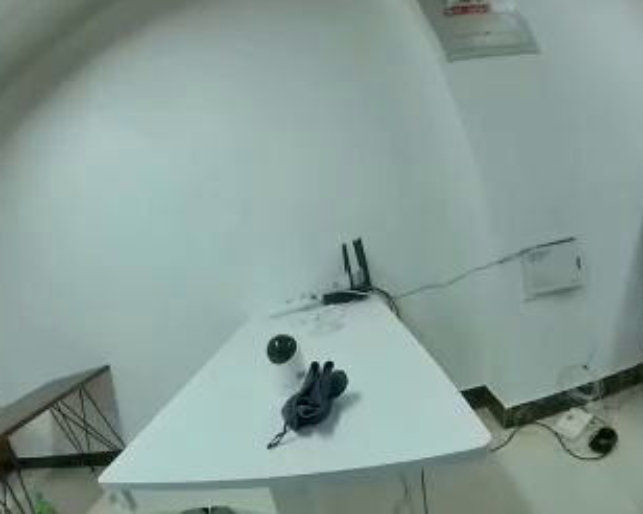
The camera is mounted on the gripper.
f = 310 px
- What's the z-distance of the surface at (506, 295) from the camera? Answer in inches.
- 54.6 in.
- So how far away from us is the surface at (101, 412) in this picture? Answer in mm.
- I'd estimate 1417 mm.
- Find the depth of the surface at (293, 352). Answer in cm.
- The camera is 55.6 cm from the surface at (293, 352).
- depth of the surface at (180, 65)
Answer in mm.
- Looks like 1425 mm.
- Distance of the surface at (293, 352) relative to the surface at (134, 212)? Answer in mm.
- It's about 1297 mm.
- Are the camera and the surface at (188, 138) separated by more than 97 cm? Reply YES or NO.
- YES
